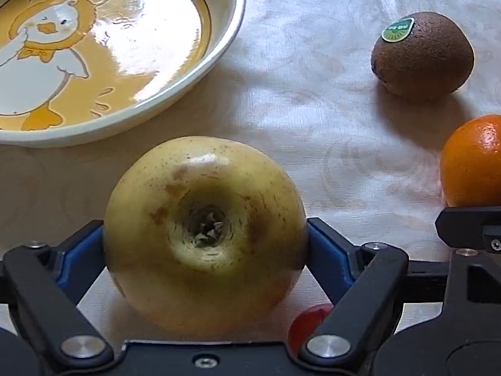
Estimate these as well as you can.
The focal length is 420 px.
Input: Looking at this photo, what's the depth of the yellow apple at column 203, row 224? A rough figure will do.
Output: That's 12 cm.
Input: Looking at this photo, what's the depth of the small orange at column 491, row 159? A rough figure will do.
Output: That's 15 cm.
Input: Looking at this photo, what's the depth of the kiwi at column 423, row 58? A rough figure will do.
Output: That's 19 cm.
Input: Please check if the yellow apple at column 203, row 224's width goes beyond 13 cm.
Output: no
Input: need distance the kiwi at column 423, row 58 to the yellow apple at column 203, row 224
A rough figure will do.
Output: I'd say 15 cm.
